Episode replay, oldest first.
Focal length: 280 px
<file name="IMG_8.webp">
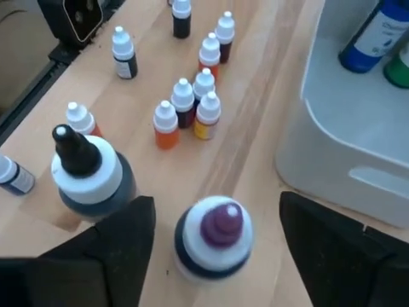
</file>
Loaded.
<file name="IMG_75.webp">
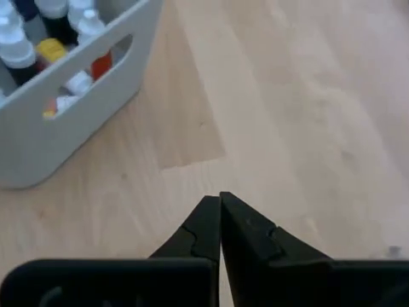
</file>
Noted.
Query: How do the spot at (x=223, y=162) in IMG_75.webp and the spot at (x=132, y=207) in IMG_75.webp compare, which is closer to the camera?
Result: the spot at (x=132, y=207) in IMG_75.webp
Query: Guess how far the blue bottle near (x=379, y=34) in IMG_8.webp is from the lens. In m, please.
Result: 0.237 m
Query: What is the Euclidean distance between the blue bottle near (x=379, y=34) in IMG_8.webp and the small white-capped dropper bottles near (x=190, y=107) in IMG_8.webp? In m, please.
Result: 0.172 m
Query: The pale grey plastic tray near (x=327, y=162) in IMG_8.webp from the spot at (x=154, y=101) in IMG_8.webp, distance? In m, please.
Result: 0.149 m
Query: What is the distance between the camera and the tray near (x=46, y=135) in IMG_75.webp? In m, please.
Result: 0.131 m
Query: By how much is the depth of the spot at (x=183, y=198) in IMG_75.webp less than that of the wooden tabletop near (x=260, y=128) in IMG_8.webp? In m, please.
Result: 0.070 m
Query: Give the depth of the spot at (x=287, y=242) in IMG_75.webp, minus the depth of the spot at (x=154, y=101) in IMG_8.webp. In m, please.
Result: -0.178 m
